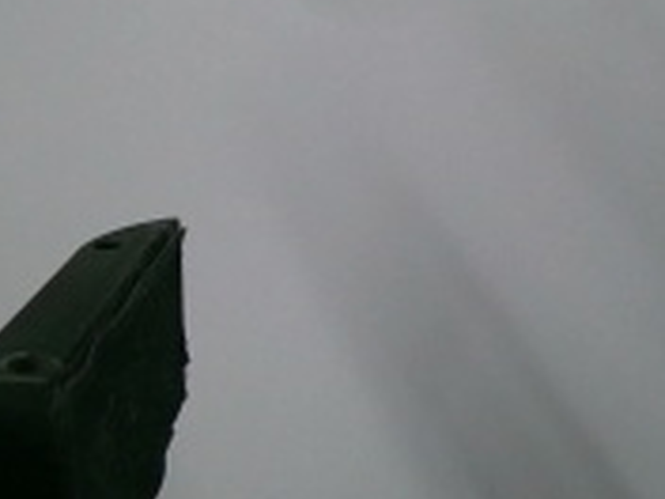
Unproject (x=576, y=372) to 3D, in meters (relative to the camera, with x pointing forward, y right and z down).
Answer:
(0.169, 0.050, 0.025)

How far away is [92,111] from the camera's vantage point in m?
0.210

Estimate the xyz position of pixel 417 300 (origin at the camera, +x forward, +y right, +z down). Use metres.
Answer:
(0.179, 0.019, 0.011)

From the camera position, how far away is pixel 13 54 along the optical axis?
222mm

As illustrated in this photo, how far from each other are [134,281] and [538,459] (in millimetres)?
110

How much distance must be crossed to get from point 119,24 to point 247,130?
5.0 centimetres

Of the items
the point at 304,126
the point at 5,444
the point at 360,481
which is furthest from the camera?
the point at 304,126

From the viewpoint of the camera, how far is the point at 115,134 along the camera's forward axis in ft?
0.678

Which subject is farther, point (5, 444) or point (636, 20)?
point (636, 20)

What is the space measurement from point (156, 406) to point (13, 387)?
0.022m

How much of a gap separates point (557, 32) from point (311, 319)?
0.088 m

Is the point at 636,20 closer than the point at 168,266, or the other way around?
the point at 168,266

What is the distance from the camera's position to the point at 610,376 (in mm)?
167

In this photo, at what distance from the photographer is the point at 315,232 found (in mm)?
187

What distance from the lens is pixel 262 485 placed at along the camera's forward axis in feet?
0.575

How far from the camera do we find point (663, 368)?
165 millimetres

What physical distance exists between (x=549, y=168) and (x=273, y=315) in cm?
6.9

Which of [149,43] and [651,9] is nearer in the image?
[651,9]

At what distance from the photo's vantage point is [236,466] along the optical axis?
177mm

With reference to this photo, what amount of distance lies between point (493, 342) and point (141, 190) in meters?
0.091

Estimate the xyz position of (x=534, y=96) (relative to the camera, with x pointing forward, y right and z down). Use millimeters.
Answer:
(186, 46, -35)

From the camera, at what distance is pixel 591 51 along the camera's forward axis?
0.610ft

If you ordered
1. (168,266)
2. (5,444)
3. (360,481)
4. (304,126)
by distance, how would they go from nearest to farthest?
1. (5,444)
2. (168,266)
3. (360,481)
4. (304,126)
